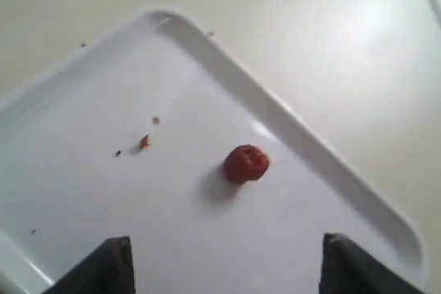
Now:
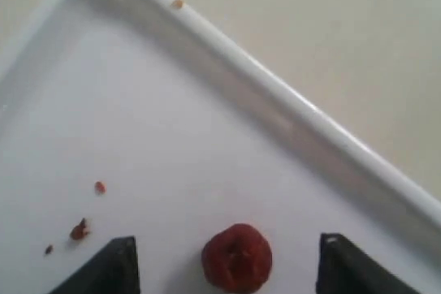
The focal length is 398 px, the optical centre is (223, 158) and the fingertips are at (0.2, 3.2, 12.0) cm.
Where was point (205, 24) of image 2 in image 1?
[225, 49]
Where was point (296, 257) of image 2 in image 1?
[278, 183]
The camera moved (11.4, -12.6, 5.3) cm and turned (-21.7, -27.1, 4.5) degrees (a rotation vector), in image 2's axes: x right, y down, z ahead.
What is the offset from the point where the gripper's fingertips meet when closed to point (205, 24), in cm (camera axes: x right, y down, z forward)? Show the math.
In image 1: (225, 49)
Lens distortion: small
With the camera's turn undone = (225, 49) rotated by (21.7, 27.1, -4.5) degrees = (437, -185)
Disparity in x = 437 - 205 = 232 px
Pixels from centre = 437 - 223 = 214 px
Depth = (focal length * move right - pixels from centre * move ahead) / disparity = (398 * 11.4 - 214 * 5.3) / 232 = (4537.2 - 1134.2) / 232 = 3403 / 232 = 14.7 cm
Right of the camera = (x - centre x) * depth / focal length = (205 - 223) * 14.7 / 398 = -0.7 cm
Down from the camera = (y - centre y) * depth / focal length = (24 - 158) * 14.7 / 398 = -4.9 cm
Offset = (right, down, depth) - fingertips = (-0.7, -4.9, 14.7) - (0.2, 3.2, 12.0) = (-0.9, -8.1, 2.7) cm
If I closed now, would that point be between the fingertips? no
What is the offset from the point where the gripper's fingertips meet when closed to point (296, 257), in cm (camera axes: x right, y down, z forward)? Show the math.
In image 1: (278, 183)
Lens distortion: small
With the camera's turn undone = (278, 183) rotated by (21.7, 27.1, -4.5) degrees = (510, -2)
Disparity in y = -2 - 257 = -259 px
Pixels from centre = -2 - 158 = -160 px
Depth = (focal length * move down - pixels from centre * move ahead) / disparity = (398 * (-12.6) - (-160) * 5.3) / (-259) = (-5014.8 - (-848)) / (-259) = -4166.8 / (-259) = 16.1 cm
Right of the camera = (x - centre x) * depth / focal length = (296 - 223) * 16.1 / 398 = 3.0 cm
Down from the camera = (y - centre y) * depth / focal length = (257 - 158) * 16.1 / 398 = 4.0 cm
Offset = (right, down, depth) - fingertips = (3.0, 4.0, 16.1) - (0.2, 3.2, 12.0) = (2.8, 0.8, 4.1) cm
If I closed now, would that point be between the fingertips? no
